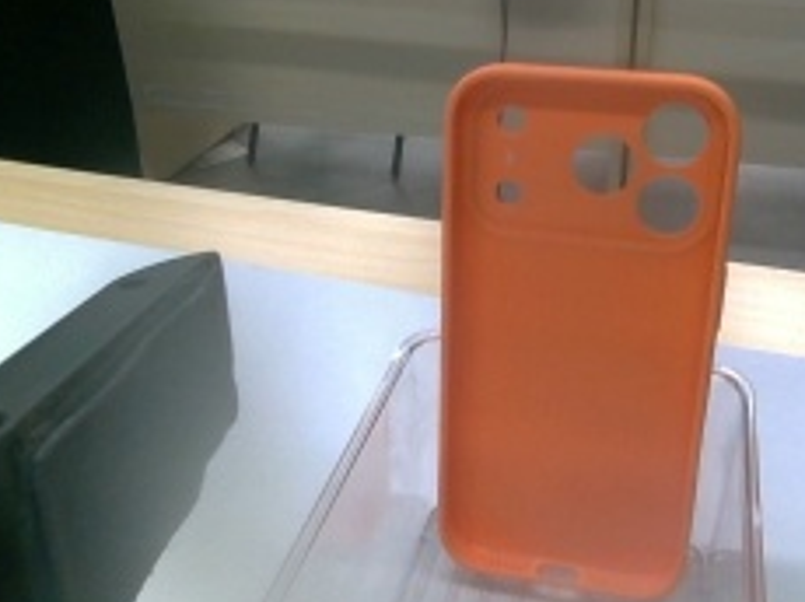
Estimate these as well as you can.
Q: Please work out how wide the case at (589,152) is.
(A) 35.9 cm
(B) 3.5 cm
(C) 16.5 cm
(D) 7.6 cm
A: D
